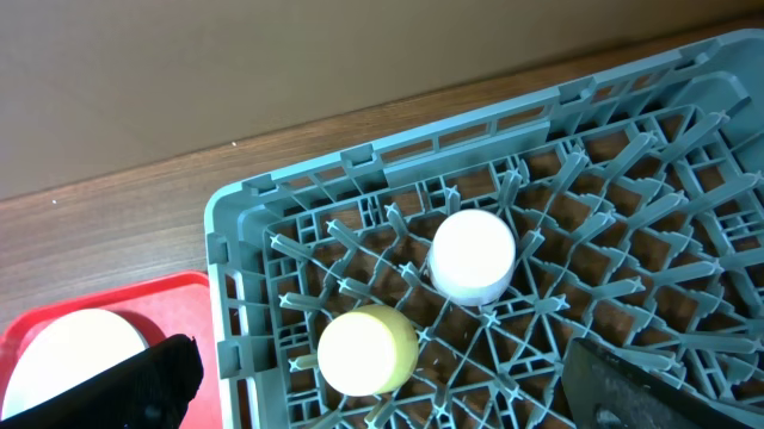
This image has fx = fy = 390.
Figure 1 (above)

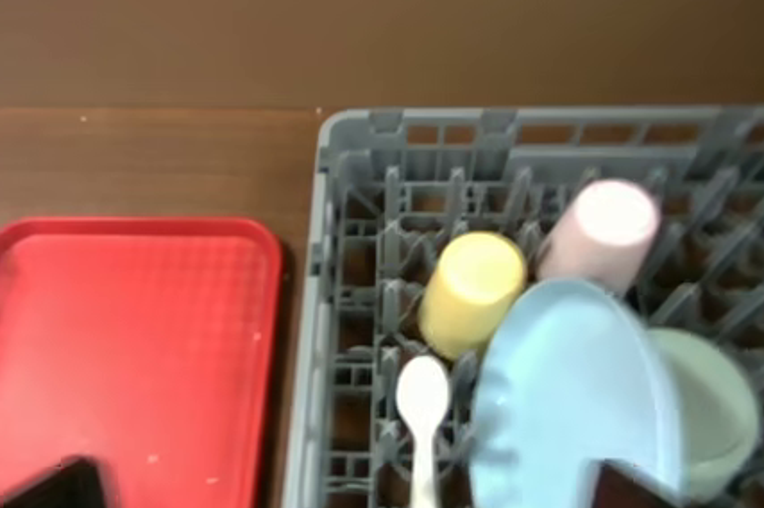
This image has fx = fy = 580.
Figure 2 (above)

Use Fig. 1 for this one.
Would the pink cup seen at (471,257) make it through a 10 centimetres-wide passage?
Yes.
